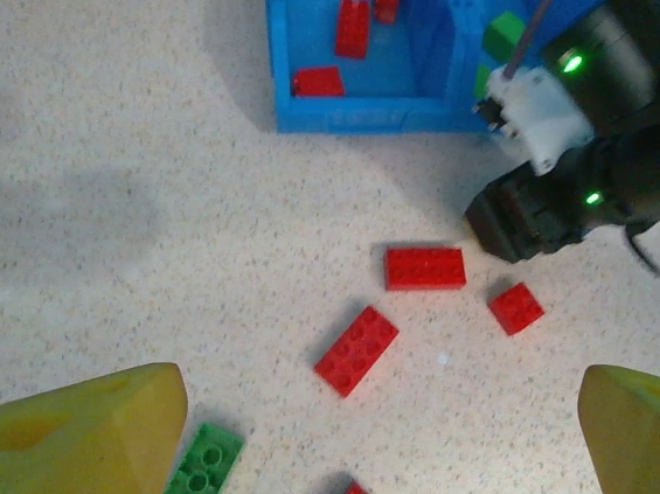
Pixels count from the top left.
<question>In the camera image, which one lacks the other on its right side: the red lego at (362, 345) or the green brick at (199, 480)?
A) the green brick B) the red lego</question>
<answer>B</answer>
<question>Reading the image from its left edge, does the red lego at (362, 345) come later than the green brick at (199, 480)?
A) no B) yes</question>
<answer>B</answer>
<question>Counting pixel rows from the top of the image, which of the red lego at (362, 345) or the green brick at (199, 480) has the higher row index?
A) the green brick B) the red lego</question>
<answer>A</answer>
